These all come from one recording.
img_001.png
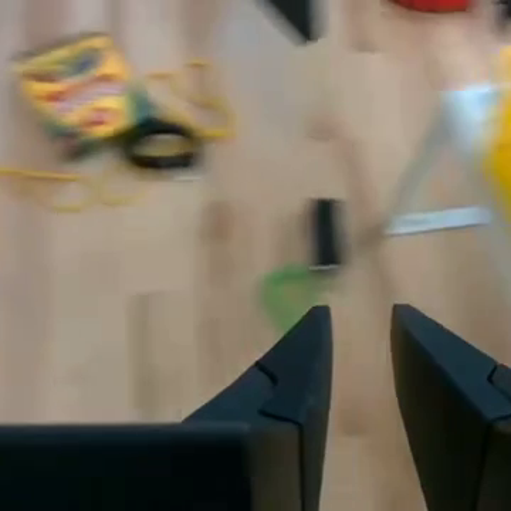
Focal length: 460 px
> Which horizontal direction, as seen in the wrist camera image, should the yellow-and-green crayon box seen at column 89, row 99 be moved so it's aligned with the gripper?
right
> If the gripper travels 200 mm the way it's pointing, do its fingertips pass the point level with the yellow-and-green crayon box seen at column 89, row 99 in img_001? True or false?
false
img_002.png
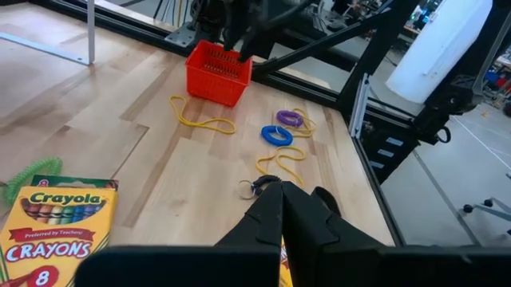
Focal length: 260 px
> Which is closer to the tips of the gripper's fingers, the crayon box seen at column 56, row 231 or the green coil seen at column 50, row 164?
crayon box
